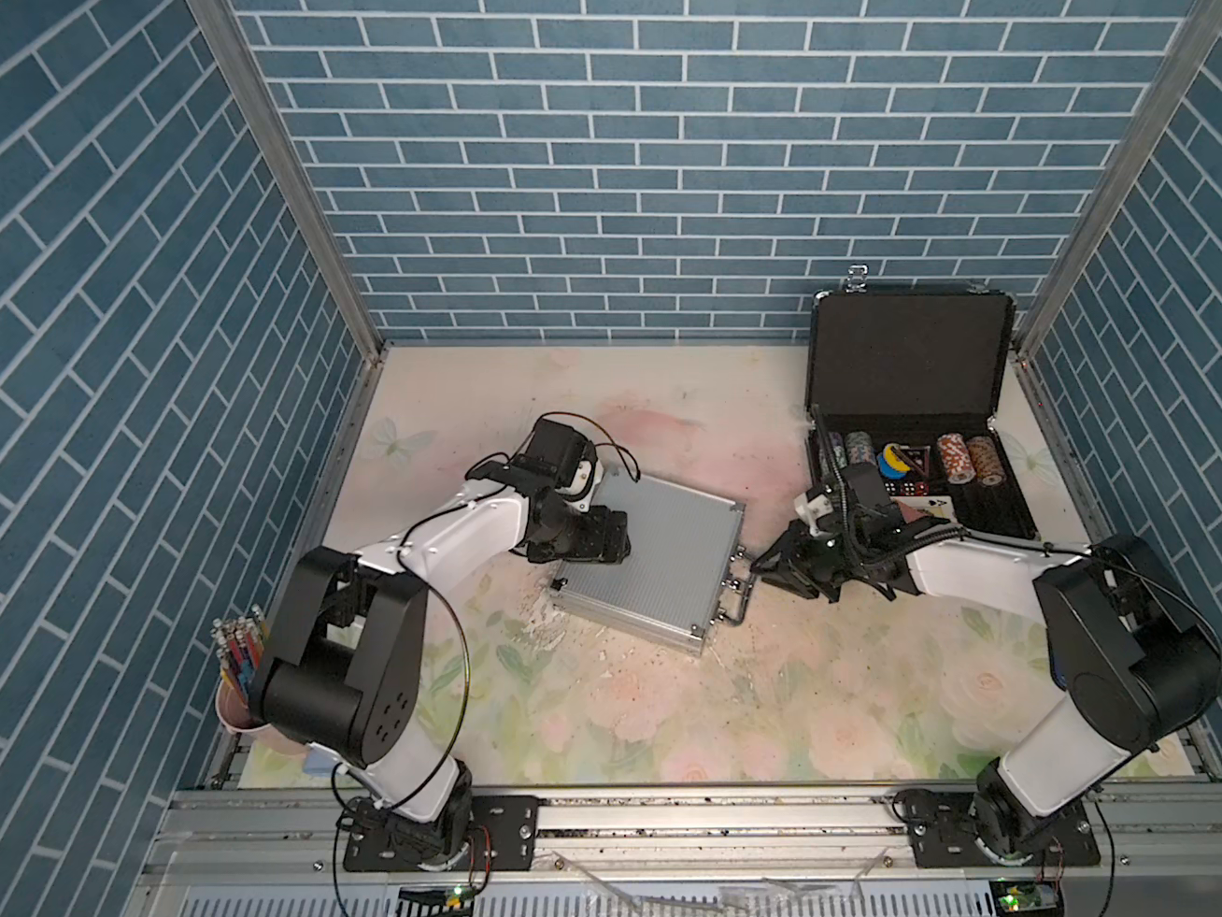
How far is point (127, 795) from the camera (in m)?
0.707
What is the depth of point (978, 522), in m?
1.000
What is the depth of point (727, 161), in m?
0.996
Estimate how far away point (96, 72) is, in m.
0.671
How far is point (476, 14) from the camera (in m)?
0.843
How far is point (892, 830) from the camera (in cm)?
76.5
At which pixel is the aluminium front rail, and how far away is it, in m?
(202, 841), 0.761 m
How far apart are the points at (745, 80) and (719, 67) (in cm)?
3.8
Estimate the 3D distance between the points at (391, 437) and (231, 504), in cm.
26.2
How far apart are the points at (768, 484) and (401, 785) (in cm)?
63.4
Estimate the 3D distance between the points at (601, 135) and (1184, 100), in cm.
77.3
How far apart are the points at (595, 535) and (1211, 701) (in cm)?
58.3
